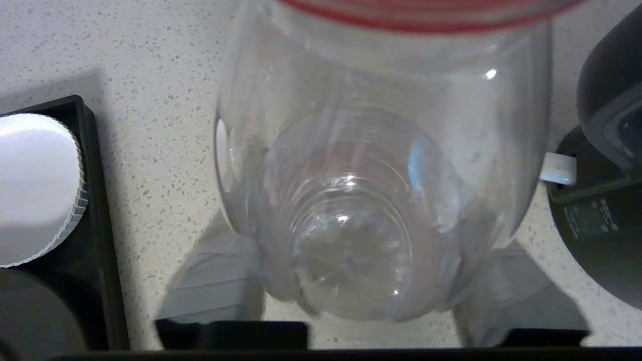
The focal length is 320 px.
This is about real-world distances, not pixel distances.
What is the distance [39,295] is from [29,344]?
0.077 feet

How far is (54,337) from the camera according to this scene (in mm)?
163

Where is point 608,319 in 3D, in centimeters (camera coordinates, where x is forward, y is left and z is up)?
(19.0, -16.9, -8.1)

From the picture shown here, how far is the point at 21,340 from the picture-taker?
0.534 ft

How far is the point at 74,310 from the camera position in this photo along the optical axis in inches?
6.74

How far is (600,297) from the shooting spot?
0.192m

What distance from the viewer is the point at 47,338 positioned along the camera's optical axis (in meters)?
0.163

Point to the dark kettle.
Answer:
[609, 165]

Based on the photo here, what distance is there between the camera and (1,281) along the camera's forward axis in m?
0.168

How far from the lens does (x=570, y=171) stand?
0.612 feet

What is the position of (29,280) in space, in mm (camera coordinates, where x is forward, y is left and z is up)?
(170, 157, -52)

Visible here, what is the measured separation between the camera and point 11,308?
16.5cm
